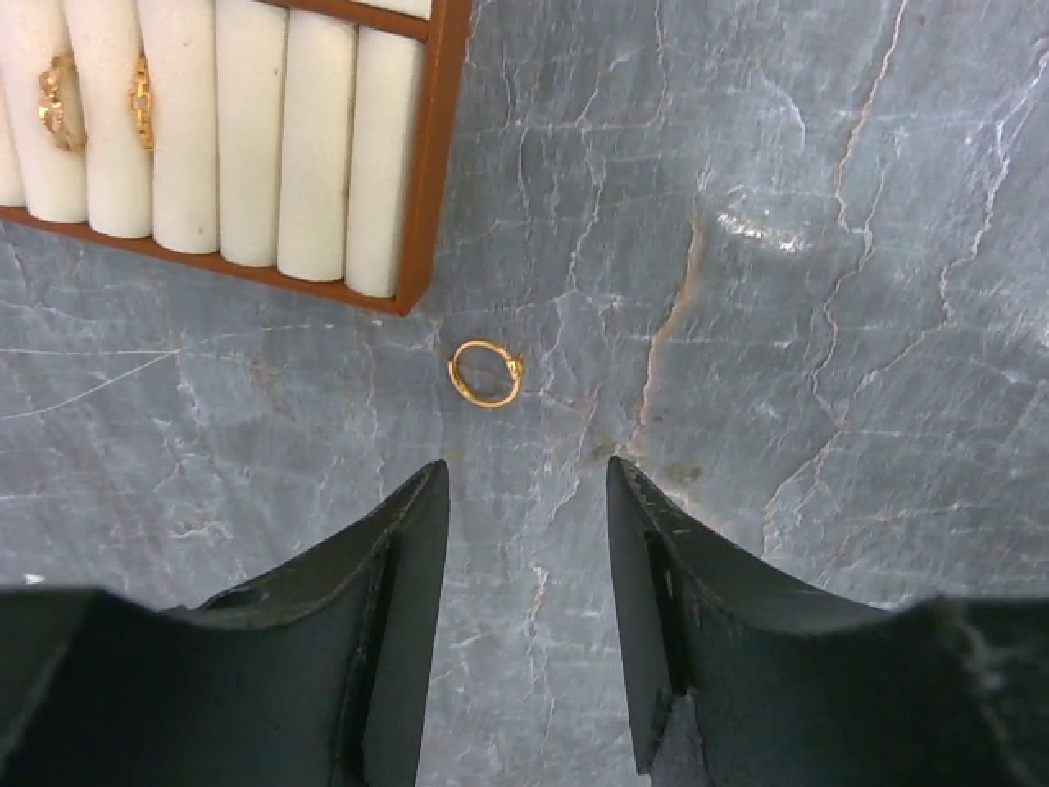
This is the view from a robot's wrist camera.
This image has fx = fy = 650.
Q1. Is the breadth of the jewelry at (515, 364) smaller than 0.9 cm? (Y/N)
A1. N

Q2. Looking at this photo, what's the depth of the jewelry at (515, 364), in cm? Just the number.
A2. 17.7

